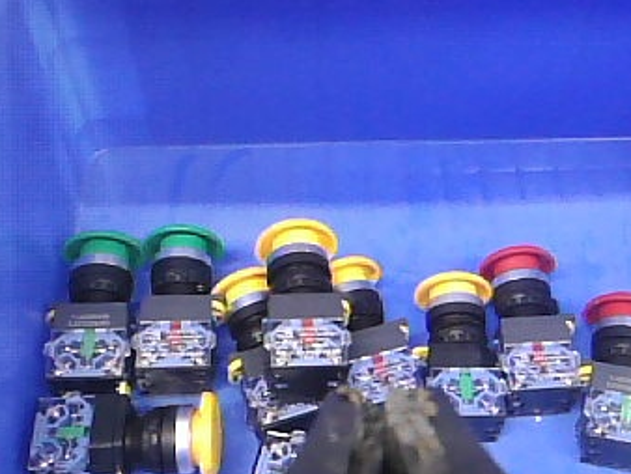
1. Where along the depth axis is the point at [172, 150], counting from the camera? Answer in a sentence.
In camera coordinates, the point at [172, 150] has a depth of 520 millimeters.
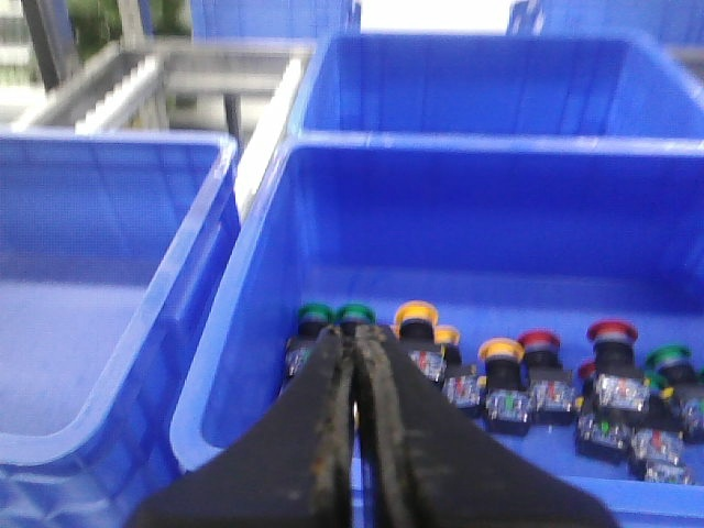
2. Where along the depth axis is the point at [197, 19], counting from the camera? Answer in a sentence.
In camera coordinates, the point at [197, 19] has a depth of 1377 millimeters.
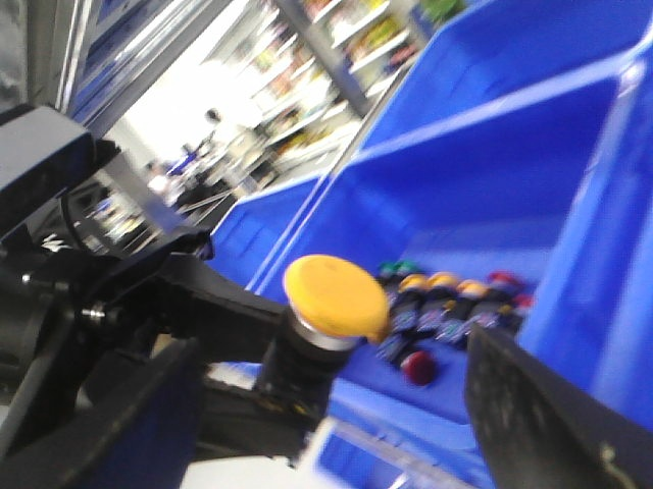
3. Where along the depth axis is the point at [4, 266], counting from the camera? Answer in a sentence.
In camera coordinates, the point at [4, 266] has a depth of 174 millimeters.
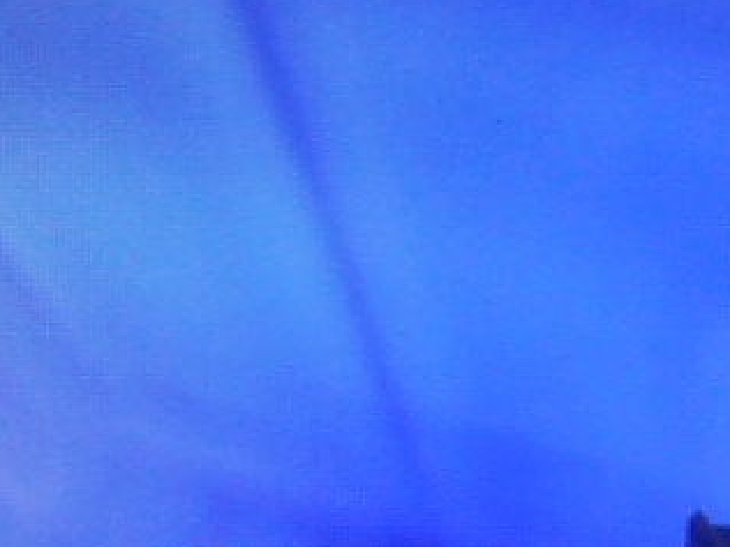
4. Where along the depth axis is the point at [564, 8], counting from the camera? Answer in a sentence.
In camera coordinates, the point at [564, 8] has a depth of 113 millimeters.
